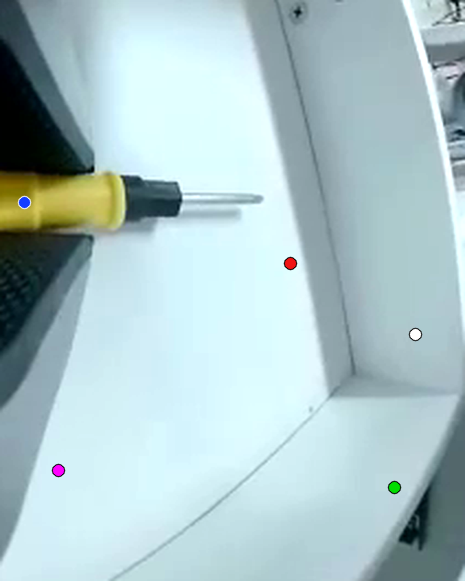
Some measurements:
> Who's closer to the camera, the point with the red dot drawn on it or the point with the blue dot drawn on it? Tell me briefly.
The point with the blue dot drawn on it, I think.
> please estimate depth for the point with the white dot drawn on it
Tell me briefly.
198 mm, roughly.
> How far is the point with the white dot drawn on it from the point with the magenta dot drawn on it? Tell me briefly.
I get 201 mm.
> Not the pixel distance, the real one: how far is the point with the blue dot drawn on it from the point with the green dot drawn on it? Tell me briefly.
Close to 200 mm.
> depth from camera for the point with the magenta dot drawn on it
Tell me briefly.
Somewhere near 120 mm.
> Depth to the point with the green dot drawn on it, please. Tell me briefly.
I'd say 149 mm.
